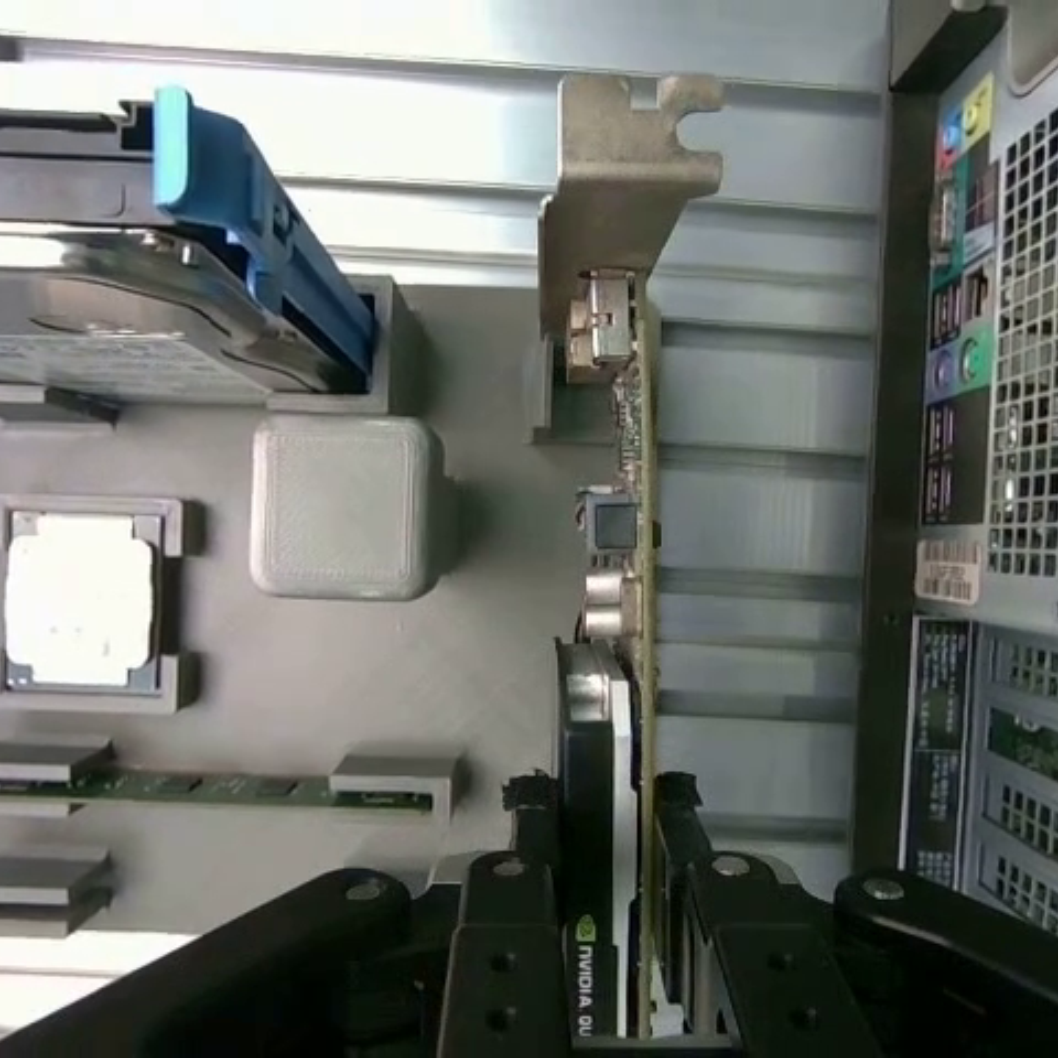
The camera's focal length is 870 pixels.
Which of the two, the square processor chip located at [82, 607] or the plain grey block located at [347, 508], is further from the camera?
square processor chip
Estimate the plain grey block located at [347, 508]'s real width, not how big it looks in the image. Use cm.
2.9
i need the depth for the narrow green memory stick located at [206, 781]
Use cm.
26.4
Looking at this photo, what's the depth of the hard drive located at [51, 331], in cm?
17.0
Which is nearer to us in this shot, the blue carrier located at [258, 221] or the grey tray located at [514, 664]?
blue carrier
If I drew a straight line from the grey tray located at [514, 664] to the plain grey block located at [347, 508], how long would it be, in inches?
5.9
